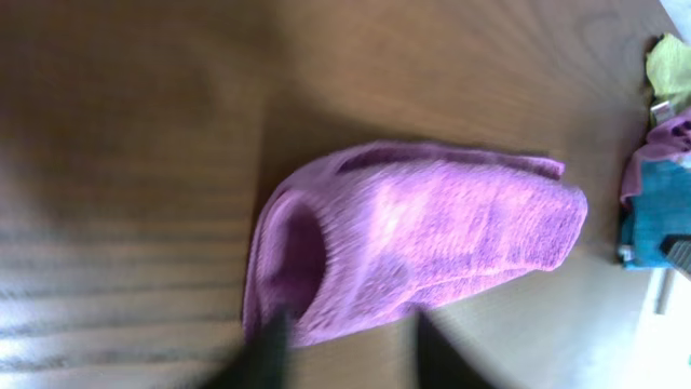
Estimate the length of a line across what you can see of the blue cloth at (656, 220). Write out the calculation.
Actual size ~ 15.5 cm
Opposite edges: (656, 161), (656, 267)
Apparent size = 267 - 161 = 106 px
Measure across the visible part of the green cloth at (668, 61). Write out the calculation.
Actual size ~ 9.6 cm
Opposite edges: (668, 34), (668, 101)
Apparent size = 101 - 34 = 67 px
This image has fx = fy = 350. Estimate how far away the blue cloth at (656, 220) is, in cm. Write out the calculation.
Depth = focal length * actual size / apparent size = 350 * 15.5 / 106 = 51.2 cm
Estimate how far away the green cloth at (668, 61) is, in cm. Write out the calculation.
Depth = focal length * actual size / apparent size = 350 * 9.6 / 67 = 50.1 cm
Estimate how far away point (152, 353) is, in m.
0.14
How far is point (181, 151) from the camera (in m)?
0.14
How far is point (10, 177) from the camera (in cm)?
10.7
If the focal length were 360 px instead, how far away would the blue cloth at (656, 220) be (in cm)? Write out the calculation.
Depth = focal length * actual size / apparent size = 360 * 15.5 / 106 = 52.6 cm
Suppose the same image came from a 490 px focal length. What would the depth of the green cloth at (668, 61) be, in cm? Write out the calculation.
Depth = focal length * actual size / apparent size = 490 * 9.6 / 67 = 70.2 cm
